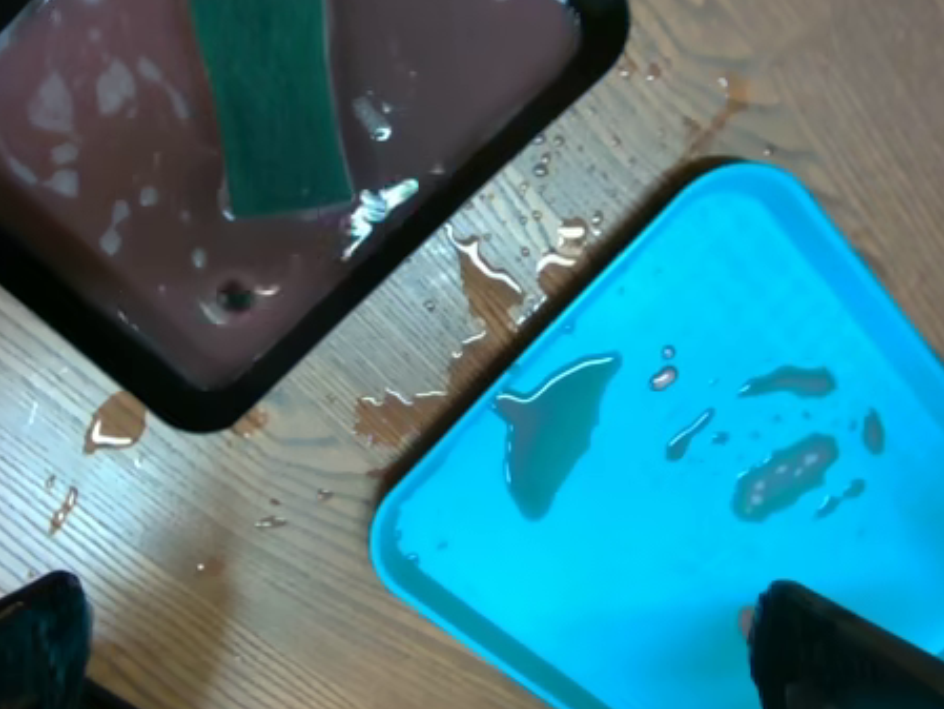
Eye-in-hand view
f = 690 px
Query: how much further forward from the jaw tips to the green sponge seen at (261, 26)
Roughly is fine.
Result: 9 in
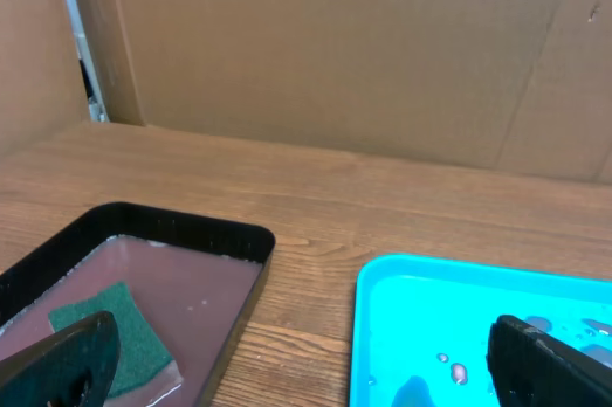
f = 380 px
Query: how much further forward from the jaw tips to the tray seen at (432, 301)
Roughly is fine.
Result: 7 in
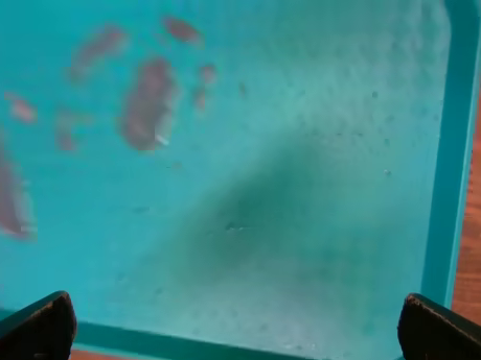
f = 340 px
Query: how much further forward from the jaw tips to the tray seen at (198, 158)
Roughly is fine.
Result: 7 in
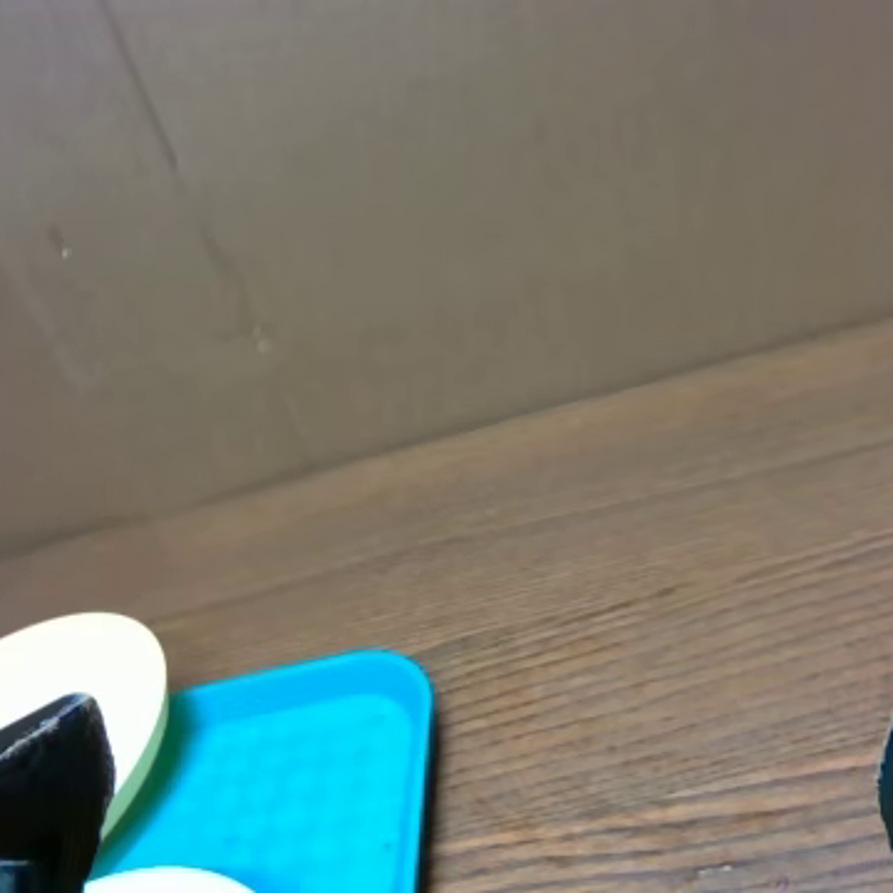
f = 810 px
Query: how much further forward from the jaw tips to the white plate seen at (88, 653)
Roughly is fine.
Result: 11 in
